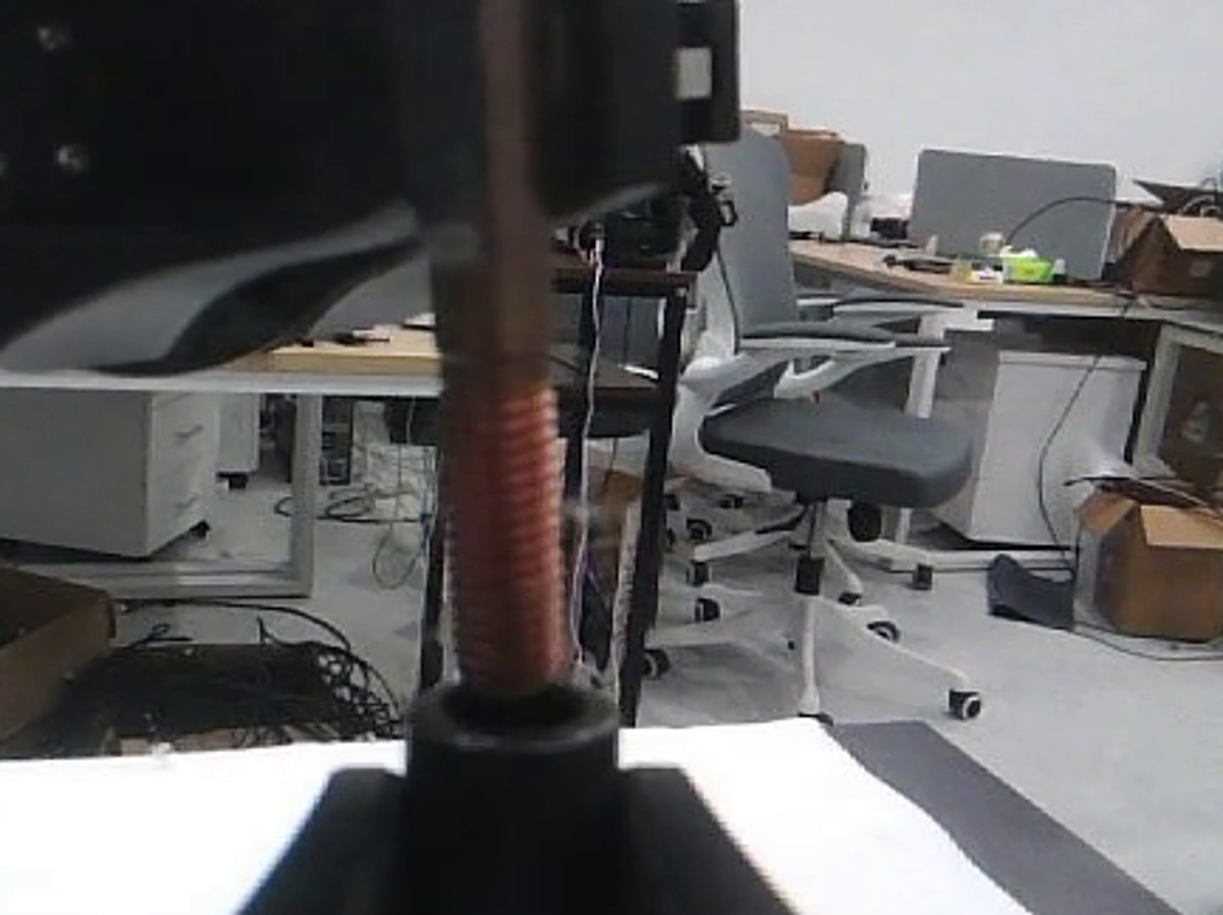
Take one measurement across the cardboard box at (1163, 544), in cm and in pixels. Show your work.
Actual span: about 34.2 cm
Opposite edges: (1152, 638), (1170, 492)
Span in the image = sqrt((1170 - 1152)^2 + (638 - 492)^2) = 147 px
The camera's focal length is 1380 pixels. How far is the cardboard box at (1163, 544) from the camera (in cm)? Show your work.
Depth = focal length * actual span / span in the image = 1380 * 34.2 / 147 = 321.1 cm
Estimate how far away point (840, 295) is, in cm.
343.8
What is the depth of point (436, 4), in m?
0.092
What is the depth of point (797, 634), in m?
2.759
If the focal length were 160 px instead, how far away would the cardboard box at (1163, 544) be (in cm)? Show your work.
Depth = focal length * actual span / span in the image = 160 * 34.2 / 147 = 37.2 cm
